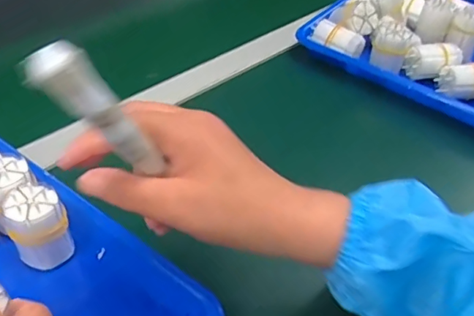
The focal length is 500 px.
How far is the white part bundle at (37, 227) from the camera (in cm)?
37.4
